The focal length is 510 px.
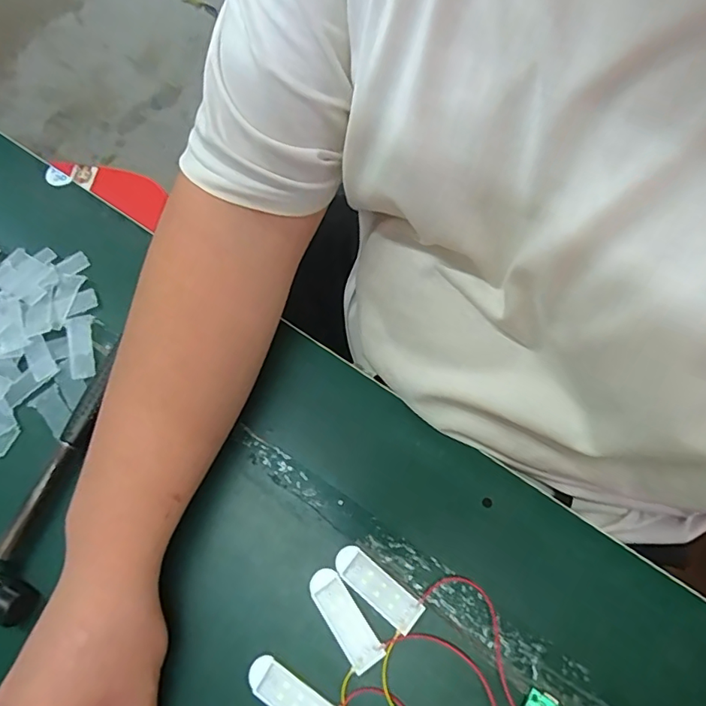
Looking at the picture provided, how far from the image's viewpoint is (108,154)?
146.3 centimetres

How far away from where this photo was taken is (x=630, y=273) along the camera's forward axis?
0.193 meters

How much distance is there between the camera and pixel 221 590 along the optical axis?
31.5 cm

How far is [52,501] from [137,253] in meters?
0.202

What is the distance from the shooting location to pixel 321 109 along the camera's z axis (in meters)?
0.286

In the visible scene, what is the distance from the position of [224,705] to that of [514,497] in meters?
0.210

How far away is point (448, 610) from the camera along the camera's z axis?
0.304 meters

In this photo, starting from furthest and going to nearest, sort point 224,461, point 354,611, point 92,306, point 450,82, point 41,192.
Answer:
point 41,192 > point 92,306 > point 224,461 > point 354,611 > point 450,82

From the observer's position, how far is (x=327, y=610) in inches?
11.95

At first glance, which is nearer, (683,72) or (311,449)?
(683,72)

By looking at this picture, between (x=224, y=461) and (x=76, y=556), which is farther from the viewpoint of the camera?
(x=224, y=461)

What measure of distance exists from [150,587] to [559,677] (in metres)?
0.234

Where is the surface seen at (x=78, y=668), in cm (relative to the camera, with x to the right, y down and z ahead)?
(-13.4, 15.5, 25.1)

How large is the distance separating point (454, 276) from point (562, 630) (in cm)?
21.6

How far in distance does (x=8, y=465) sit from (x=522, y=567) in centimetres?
34.9

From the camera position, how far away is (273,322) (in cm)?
34.8

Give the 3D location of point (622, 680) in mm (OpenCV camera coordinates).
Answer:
(151, 183, 287)

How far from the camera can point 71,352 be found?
14.92 inches

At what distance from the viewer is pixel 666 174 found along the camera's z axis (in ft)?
0.553

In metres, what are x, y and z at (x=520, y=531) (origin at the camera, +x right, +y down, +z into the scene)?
(0.105, 0.111, 0.320)

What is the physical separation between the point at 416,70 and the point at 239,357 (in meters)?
0.187

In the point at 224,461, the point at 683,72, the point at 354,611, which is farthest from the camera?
the point at 224,461

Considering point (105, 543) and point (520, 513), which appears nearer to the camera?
point (105, 543)
